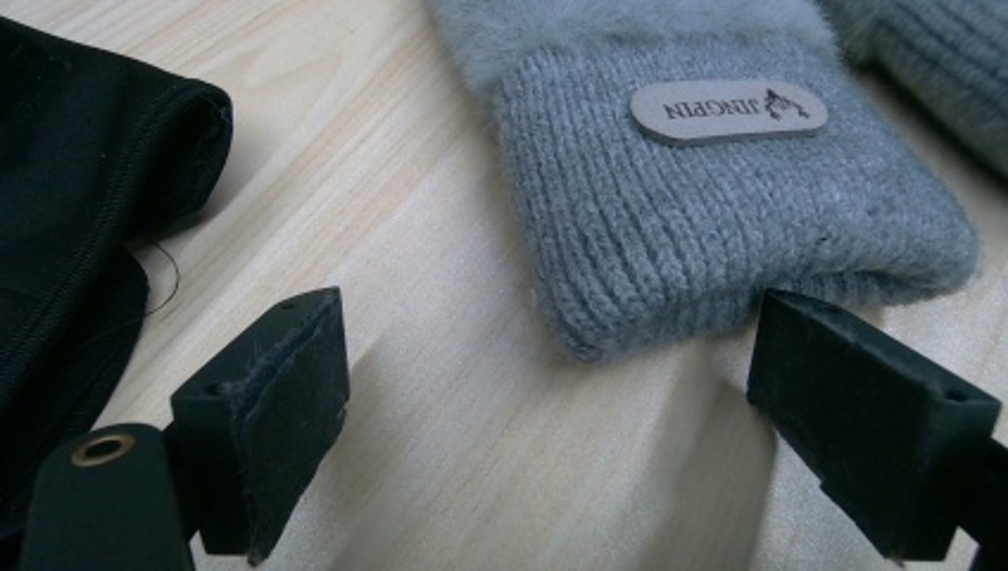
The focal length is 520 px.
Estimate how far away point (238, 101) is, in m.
0.142
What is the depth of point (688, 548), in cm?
9.2
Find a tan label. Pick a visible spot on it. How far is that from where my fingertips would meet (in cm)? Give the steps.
Where the fingertips would meet: at (548, 320), depth ≈ 11.4 cm
Tan label: at (688, 113), depth ≈ 9.7 cm
Ahead = object depth - fingertip depth = 9.7 - 11.4 = -1.7 cm
Right of the fingertips ≈ 2.5 cm
Down from the fingertips ≈ -4.0 cm
Distance = √(ahead² + right² + down²) = √((-1.7)² + 2.5² + (-4.0)²) = 5.0 cm
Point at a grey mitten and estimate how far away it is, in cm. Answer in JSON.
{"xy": [669, 229], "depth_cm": 8.7}
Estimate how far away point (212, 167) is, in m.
0.113
